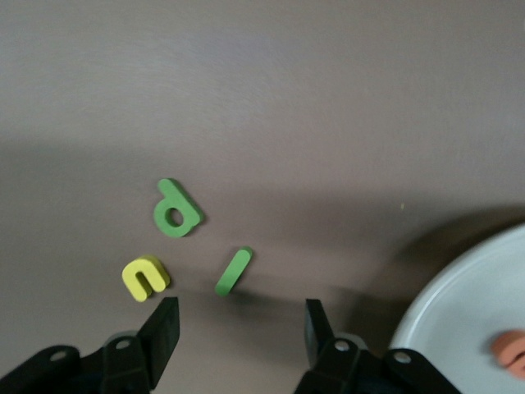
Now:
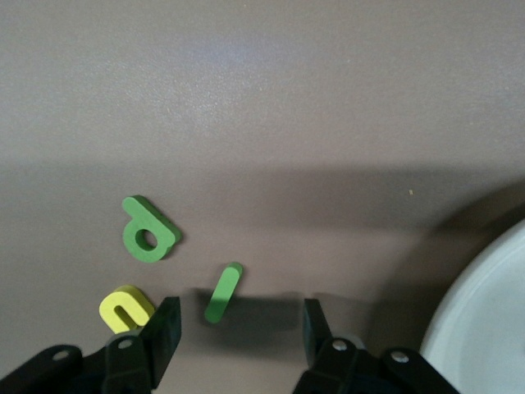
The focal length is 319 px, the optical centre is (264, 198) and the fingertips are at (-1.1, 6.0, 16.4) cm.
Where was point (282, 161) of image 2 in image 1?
[300, 166]
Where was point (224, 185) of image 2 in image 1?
[247, 179]
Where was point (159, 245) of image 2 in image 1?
[185, 223]
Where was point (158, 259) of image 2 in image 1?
[181, 236]
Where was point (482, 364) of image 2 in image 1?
[444, 356]
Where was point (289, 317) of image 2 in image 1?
[287, 299]
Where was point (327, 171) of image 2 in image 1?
[337, 180]
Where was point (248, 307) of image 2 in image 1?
[253, 287]
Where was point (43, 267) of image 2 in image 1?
[75, 230]
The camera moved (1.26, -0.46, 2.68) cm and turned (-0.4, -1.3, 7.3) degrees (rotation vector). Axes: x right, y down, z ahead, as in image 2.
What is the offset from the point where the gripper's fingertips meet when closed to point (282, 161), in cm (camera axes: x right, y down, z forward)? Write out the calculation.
Same point in image 1: (300, 166)
Lens distortion: small
With the camera's turn undone = (300, 166) rotated by (0.4, 1.3, -7.3) degrees = (303, 159)
Shift in x = 303 - 282 = 21 px
Pixels from centre = 303 - 264 = 39 px
Depth = (focal length · move right - pixels from centre · move ahead) / shift = (319 · 1.26 - 39 · 2.68) / 21 = (401.94 - 104.52) / 21 = 297.42 / 21 = 14.2 cm
Right of the camera = (x - centre x) · depth / focal length = (282 - 264) · 14.2 / 319 = 0.8 cm
Down from the camera = (y - centre y) · depth / focal length = (161 - 198) · 14.2 / 319 = -1.6 cm
Offset = (right, down, depth) - fingertips = (0.8, -1.6, 14.2) - (-1.1, 6.0, 16.4) = (1.9, -7.6, -2.2) cm
Between the fingers? no
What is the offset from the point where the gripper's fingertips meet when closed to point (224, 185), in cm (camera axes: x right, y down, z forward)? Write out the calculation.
Same point in image 1: (247, 179)
Lens distortion: small
With the camera's turn undone = (247, 179) rotated by (0.4, 1.3, -7.3) degrees = (252, 179)
Shift in x = 252 - 224 = 28 px
Pixels from centre = 252 - 264 = -12 px
Depth = (focal length · move right - pixels from centre · move ahead) / shift = (319 · 1.26 - (-12) · 2.68) / 28 = (401.94 - (-32.16)) / 28 = 434.1 / 28 = 15.5 cm
Right of the camera = (x - centre x) · depth / focal length = (224 - 264) · 15.5 / 319 = -1.9 cm
Down from the camera = (y - centre y) · depth / focal length = (185 - 198) · 15.5 / 319 = -0.6 cm
Offset = (right, down, depth) - fingertips = (-1.9, -0.6, 15.5) - (-1.1, 6.0, 16.4) = (-0.8, -6.6, -0.9) cm
Between the fingers? no
